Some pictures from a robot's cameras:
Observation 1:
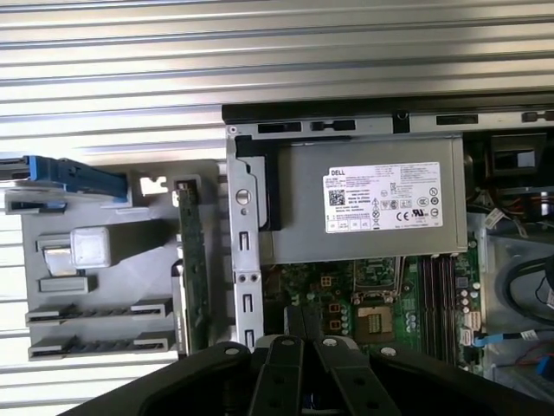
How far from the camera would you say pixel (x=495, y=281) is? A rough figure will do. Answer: 15 inches
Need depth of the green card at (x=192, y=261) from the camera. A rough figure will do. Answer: 13 inches
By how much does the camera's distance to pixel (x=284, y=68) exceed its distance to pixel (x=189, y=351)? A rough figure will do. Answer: 3 inches
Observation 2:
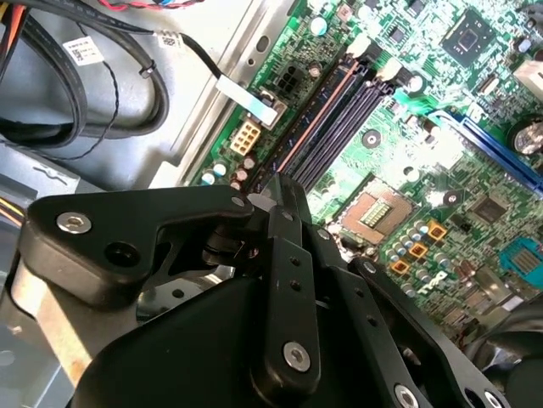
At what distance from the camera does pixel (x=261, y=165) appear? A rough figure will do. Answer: 8 inches
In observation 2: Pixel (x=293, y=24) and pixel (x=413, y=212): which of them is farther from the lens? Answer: pixel (x=413, y=212)
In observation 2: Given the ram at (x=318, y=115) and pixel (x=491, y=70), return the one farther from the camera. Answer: pixel (x=491, y=70)
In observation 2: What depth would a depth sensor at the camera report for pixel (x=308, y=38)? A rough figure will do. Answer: 7 inches
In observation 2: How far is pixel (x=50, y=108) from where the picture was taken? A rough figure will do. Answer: 8 inches
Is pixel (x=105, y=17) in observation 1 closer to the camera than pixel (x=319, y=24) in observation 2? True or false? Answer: false
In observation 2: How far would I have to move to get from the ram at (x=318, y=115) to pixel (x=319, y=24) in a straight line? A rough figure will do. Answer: 2 inches
